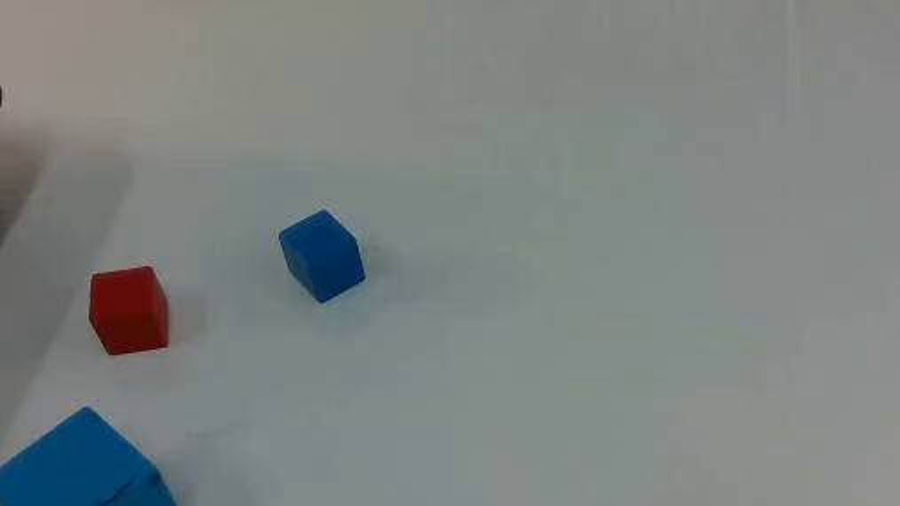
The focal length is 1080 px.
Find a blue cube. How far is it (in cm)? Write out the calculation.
Pixel: (323, 253)
Edges: (303, 221), (342, 290)
Size in pixels = sqrt((342 - 303)^2 + (290 - 221)^2) = 79 px
Physical size ≈ 3.9 cm
Distance = focal length * physical size / size in pixels = 1080 * 3.9 / 79 = 53.3 cm
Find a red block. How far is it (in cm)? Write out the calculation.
Pixel: (125, 297)
Edges: (122, 271), (134, 350)
Size in pixels = sqrt((134 - 122)^2 + (350 - 271)^2) = 80 px
Physical size ≈ 3.8 cm
Distance = focal length * physical size / size in pixels = 1080 * 3.8 / 80 = 51.3 cm
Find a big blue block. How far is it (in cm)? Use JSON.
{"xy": [89, 505], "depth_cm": 41.0}
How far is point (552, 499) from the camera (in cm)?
45.8
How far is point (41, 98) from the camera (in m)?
0.669
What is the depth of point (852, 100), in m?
0.622
